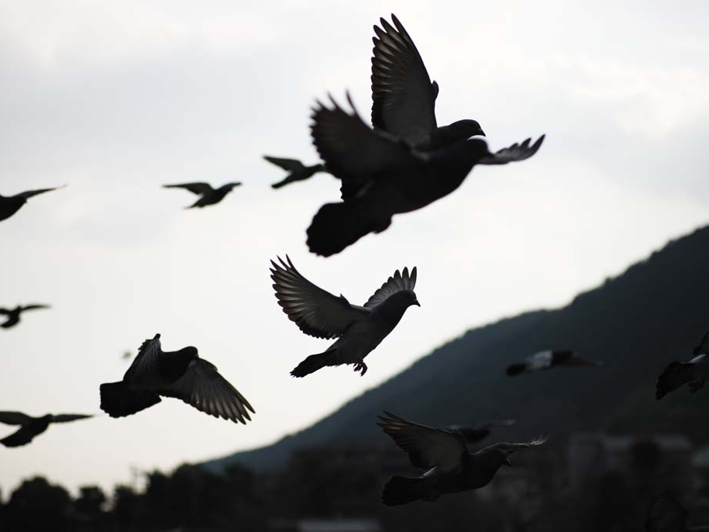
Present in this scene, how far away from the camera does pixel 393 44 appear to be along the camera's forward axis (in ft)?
32.3

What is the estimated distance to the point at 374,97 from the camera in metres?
9.74

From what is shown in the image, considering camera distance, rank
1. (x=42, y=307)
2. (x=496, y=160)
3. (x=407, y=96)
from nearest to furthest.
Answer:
(x=496, y=160)
(x=407, y=96)
(x=42, y=307)

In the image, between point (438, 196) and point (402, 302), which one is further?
point (402, 302)

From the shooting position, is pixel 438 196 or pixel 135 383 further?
pixel 135 383

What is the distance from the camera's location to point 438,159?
7978 millimetres

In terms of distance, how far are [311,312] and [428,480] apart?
2.04 meters

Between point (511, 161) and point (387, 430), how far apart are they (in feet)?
11.7

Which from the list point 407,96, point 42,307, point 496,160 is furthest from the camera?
point 42,307

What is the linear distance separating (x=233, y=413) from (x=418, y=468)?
2.00m

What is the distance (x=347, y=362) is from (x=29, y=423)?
4.64 m

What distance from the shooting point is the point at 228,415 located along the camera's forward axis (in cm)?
1159

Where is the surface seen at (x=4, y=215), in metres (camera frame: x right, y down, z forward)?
(-4.11, -0.59, 13.25)

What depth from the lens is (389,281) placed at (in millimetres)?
13801

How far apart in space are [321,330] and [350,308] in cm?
38

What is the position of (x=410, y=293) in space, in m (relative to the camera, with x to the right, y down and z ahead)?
(0.56, 0.27, 11.29)

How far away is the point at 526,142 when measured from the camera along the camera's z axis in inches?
313

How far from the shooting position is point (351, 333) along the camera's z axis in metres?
11.1

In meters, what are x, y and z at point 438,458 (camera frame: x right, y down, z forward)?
(0.80, 1.83, 10.77)

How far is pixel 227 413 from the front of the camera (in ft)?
38.1

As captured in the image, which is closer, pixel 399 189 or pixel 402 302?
pixel 399 189

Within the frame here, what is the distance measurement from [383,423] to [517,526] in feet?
196

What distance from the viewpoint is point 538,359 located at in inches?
809
